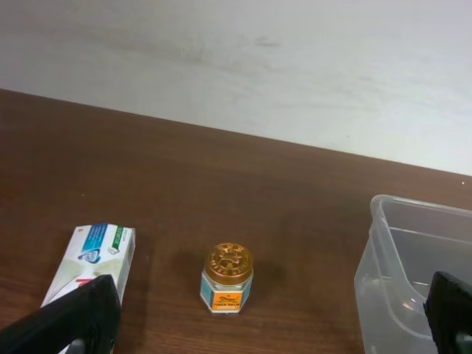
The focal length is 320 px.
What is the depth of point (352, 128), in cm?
61.1
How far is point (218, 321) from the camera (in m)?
0.268
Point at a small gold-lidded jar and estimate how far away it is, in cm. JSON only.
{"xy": [228, 269], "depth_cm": 25.5}
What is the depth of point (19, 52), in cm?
56.4
